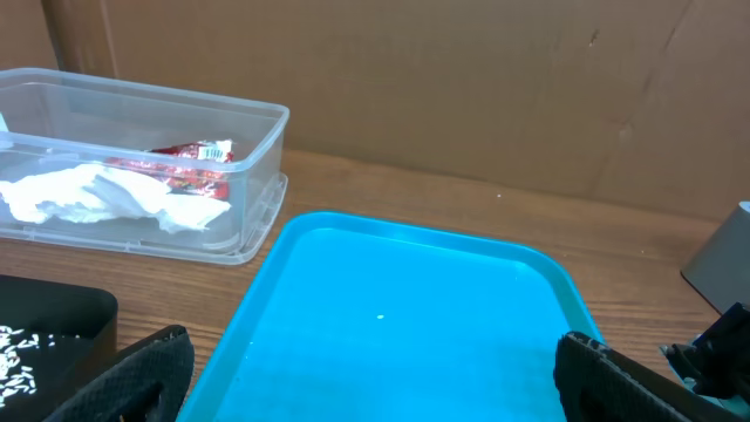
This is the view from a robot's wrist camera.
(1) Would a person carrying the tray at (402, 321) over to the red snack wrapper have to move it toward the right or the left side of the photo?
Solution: left
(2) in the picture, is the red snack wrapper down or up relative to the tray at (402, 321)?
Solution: up
